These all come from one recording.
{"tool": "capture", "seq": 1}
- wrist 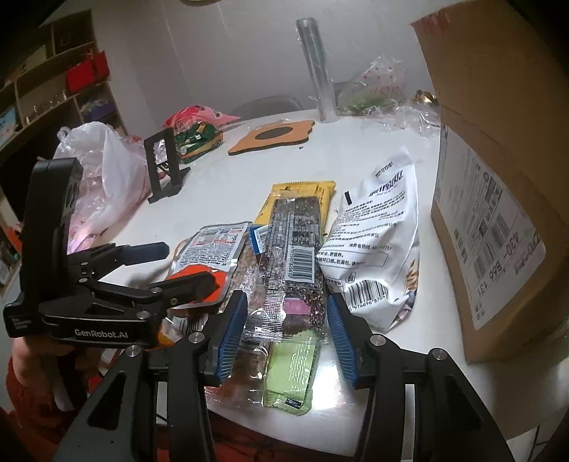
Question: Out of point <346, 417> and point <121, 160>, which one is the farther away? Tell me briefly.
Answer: Looks like point <121, 160>.

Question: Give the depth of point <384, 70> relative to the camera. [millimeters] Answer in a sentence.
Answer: It's about 351 millimetres away.

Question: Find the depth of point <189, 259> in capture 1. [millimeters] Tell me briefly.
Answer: 191 millimetres, roughly.

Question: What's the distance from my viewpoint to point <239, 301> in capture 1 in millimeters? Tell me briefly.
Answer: Looks like 106 millimetres.

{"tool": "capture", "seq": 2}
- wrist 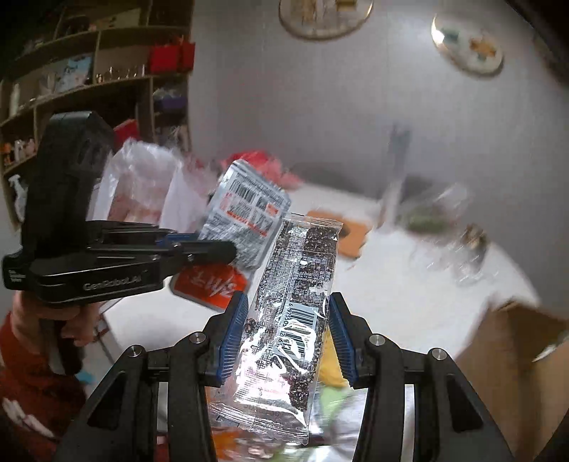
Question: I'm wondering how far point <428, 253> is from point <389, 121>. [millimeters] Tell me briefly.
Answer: approx 801 millimetres

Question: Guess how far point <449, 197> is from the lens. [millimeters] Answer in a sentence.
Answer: The camera is 418 millimetres from point <449, 197>.

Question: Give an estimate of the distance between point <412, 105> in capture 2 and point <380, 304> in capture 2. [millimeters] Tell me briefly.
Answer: Looks like 1032 millimetres.

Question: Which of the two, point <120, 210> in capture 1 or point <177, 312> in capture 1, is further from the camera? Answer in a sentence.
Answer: The farther one is point <120, 210> in capture 1.

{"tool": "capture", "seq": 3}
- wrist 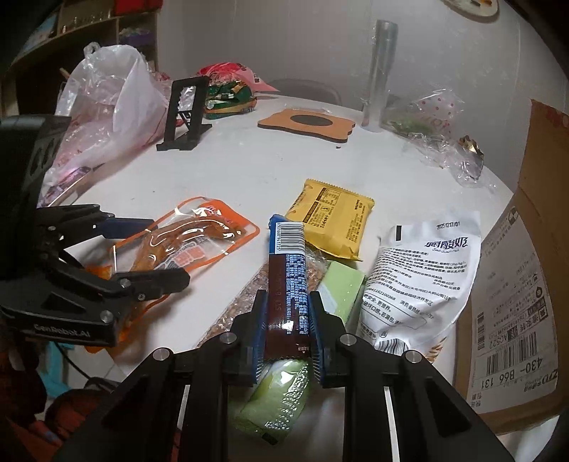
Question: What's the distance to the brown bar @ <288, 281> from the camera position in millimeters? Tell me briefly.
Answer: Close to 124 millimetres.

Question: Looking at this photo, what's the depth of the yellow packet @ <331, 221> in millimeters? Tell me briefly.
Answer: Around 187 millimetres.

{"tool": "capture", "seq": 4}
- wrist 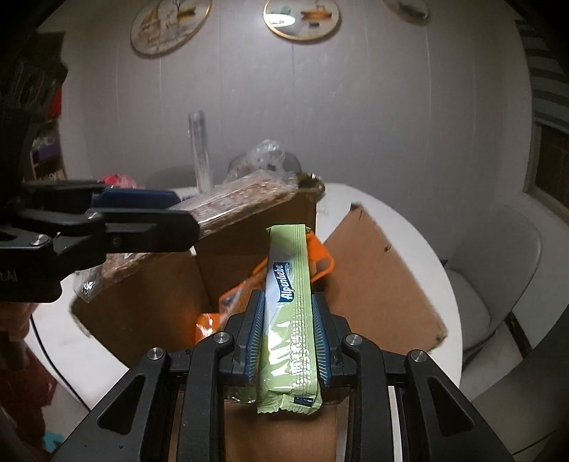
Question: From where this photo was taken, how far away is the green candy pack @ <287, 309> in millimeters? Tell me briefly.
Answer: 108 millimetres, roughly.

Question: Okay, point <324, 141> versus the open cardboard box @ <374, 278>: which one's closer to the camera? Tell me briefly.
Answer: The open cardboard box @ <374, 278>, by the look of it.

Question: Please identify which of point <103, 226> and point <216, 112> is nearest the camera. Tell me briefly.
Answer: point <103, 226>

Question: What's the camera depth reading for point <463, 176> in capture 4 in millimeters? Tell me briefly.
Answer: Depth: 1079 millimetres.

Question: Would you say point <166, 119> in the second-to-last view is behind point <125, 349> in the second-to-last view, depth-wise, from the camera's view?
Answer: Yes.

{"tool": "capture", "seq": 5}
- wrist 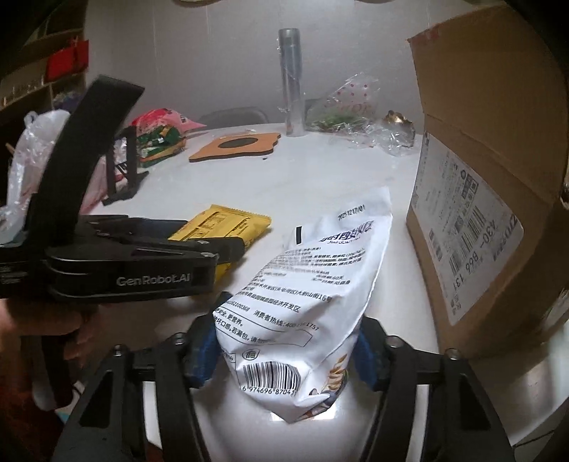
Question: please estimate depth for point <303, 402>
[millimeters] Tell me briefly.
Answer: Looks like 75 millimetres.

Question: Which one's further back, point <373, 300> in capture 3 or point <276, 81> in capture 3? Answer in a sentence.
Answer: Point <276, 81> in capture 3 is the farther one.

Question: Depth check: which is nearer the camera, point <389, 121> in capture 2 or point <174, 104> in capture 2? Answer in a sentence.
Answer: Point <389, 121> in capture 2 is closer to the camera.

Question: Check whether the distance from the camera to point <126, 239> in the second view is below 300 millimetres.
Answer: Yes.

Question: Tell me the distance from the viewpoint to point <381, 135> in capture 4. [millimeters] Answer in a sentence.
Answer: It's about 1046 millimetres away.

